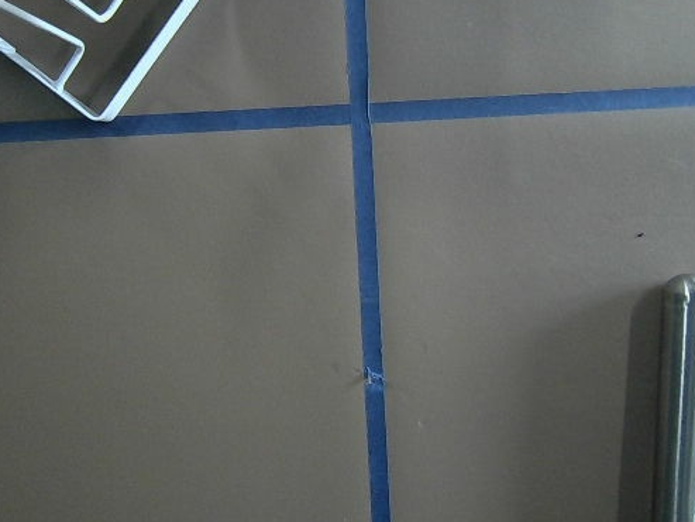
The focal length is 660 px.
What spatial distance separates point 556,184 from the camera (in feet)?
1.05

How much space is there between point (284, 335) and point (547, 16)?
0.663 feet

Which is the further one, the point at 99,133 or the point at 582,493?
the point at 582,493

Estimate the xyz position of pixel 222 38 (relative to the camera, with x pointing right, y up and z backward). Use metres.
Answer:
(-0.060, 0.106, -0.311)

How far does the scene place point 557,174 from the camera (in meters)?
0.32

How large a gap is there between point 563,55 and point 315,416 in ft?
0.71

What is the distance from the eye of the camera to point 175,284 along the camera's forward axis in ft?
1.08

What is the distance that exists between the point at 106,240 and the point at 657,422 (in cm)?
29.2

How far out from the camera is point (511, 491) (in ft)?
1.13

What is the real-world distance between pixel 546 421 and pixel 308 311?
0.443 ft

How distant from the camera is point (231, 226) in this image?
325 mm

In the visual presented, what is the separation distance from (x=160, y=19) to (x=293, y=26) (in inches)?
2.51

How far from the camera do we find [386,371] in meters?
0.34

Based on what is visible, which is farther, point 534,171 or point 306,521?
point 306,521

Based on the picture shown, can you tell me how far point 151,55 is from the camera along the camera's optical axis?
12.17 inches

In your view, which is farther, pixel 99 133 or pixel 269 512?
pixel 269 512

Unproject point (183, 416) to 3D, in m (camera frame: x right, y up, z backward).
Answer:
(-0.084, -0.080, -0.340)

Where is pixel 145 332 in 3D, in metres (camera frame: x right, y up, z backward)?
(-0.101, -0.036, -0.333)

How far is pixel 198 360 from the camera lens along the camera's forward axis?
13.20 inches

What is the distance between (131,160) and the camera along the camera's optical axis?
32.0 cm

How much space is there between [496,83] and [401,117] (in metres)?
0.05
